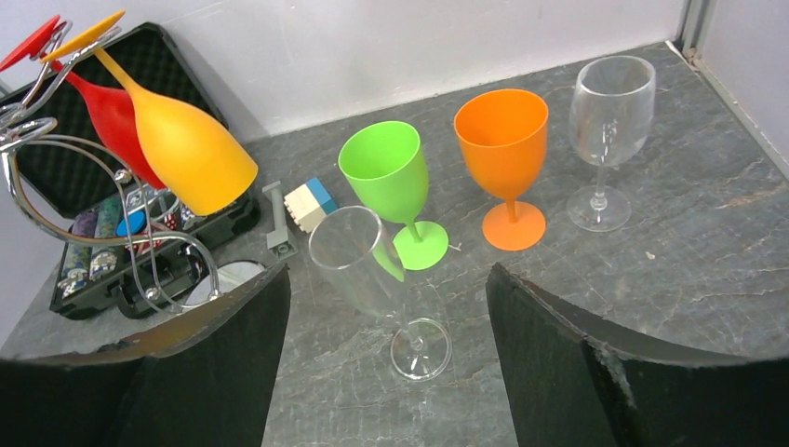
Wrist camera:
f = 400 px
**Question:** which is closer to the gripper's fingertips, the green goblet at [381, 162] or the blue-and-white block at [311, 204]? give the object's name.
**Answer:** The green goblet

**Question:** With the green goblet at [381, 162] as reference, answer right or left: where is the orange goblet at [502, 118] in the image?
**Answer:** Right

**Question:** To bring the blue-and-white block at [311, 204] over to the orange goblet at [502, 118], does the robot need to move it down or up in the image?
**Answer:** Up

